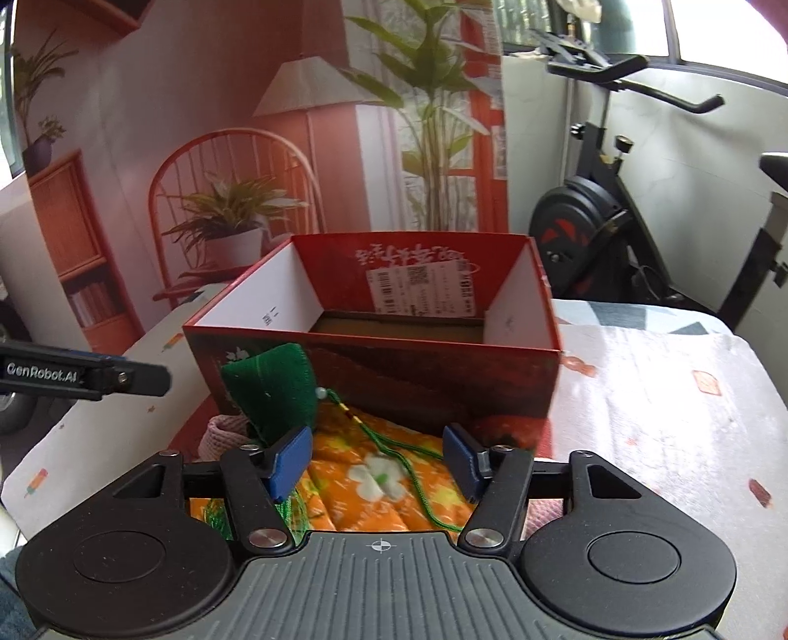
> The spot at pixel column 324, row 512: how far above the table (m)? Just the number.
0.071
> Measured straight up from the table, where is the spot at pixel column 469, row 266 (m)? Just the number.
0.089
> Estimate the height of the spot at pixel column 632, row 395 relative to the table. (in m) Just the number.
0.000
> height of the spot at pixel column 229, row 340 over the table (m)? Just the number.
0.120
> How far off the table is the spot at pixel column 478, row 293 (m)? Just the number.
0.054
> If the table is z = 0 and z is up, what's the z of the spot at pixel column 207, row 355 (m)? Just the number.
0.101
